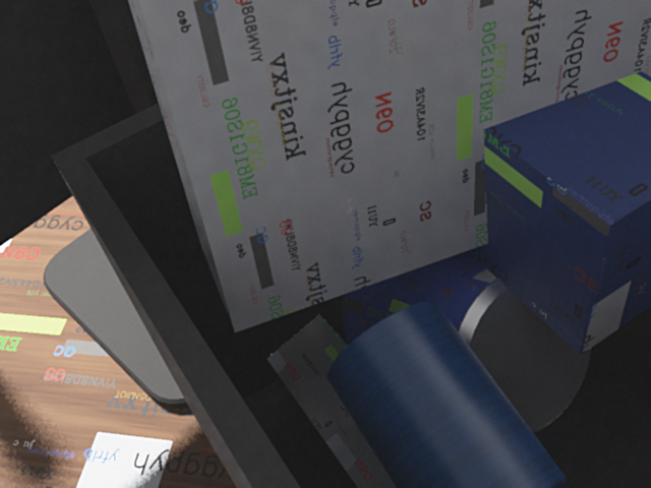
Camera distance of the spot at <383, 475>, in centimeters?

34.2 cm

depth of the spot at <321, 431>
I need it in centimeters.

36.2 cm

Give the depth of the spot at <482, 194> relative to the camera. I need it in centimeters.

30.1 cm

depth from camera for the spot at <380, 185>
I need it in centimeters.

27.9 cm

